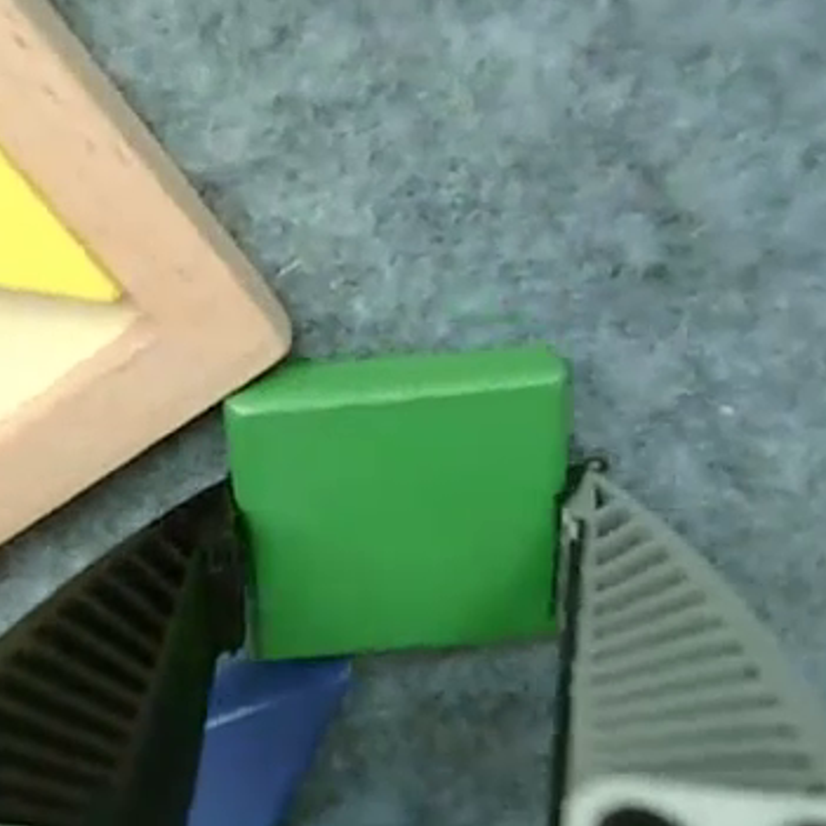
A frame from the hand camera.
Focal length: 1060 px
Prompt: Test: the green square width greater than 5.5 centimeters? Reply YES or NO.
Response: NO

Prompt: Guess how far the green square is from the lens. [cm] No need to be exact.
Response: 11 centimeters

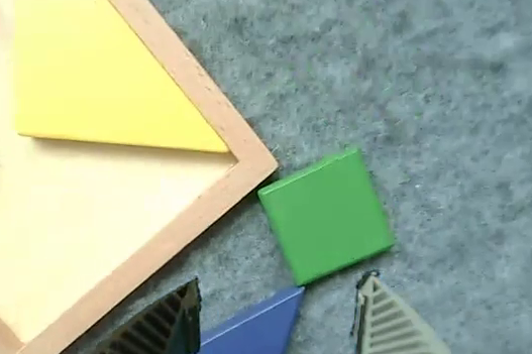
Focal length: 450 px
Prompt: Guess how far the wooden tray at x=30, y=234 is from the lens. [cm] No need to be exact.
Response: 16 centimeters

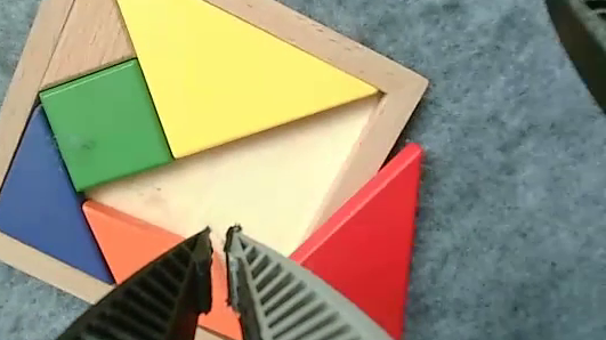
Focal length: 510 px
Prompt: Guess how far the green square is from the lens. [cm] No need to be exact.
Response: 17 centimeters

